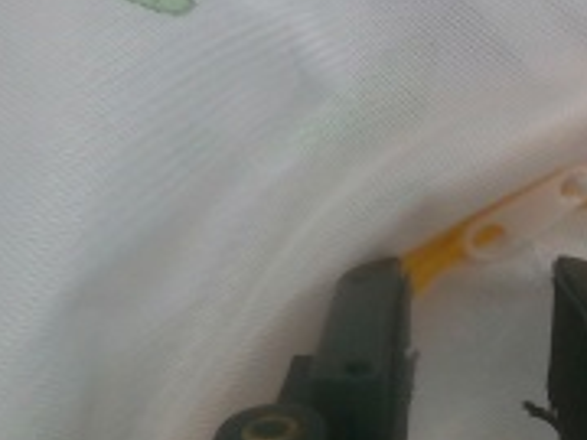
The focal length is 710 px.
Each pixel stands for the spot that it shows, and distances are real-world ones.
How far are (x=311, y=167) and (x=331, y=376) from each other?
6.3 cm

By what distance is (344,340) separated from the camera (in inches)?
3.51

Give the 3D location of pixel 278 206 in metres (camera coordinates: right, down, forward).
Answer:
(-0.002, -0.002, 0.135)

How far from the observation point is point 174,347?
4.90 inches

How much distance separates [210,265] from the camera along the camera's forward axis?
13.1 centimetres

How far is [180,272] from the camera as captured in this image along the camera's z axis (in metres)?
0.130

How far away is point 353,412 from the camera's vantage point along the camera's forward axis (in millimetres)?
78

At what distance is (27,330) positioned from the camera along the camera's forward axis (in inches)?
4.35

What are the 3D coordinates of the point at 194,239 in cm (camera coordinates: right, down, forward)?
(-1.7, 0.4, 13.2)

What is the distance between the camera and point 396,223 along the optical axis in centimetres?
13.1

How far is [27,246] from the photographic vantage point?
116 millimetres

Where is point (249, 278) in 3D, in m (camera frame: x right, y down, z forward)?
(-0.007, 0.011, 0.131)

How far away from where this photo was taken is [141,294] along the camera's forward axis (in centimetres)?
12.6
